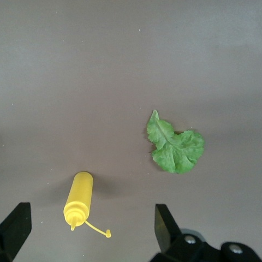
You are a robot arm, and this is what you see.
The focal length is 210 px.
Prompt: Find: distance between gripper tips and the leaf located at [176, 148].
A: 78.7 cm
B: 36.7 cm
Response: B

